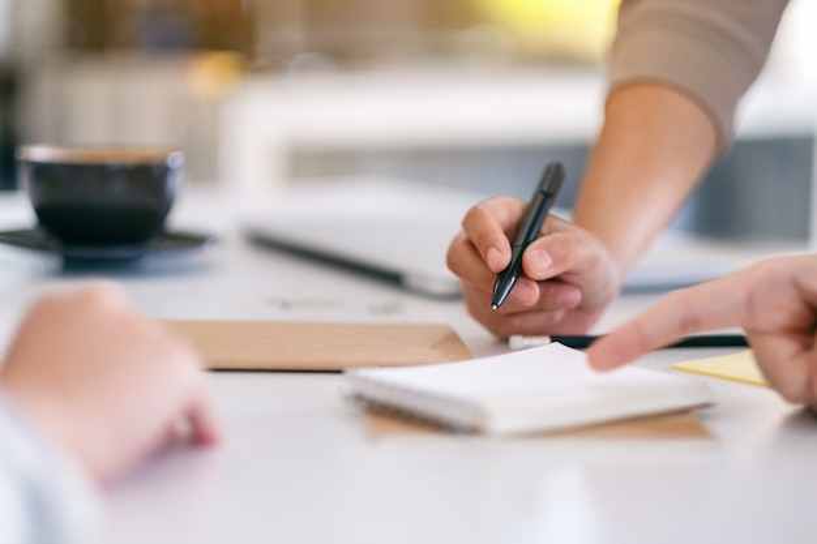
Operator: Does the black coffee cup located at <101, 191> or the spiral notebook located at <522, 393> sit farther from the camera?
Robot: black coffee cup
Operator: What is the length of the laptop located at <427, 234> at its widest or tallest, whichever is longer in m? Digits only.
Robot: 0.337
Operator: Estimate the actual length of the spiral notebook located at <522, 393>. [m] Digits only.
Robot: 0.148
